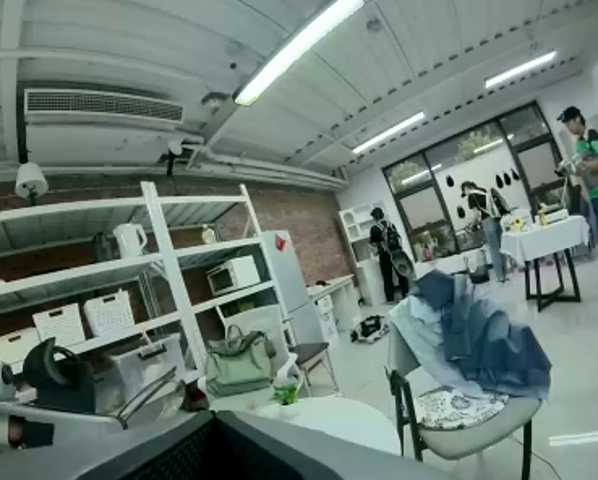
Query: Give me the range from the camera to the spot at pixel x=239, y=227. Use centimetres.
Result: 299.0 cm.
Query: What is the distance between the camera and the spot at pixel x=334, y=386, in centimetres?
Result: 180.7 cm.
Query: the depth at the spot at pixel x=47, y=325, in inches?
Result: 29.2 in.
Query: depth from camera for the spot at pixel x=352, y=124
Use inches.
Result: 144.3 in.
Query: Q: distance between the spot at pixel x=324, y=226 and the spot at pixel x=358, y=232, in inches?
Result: 27.3 in.
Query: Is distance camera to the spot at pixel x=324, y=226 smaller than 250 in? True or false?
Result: True.
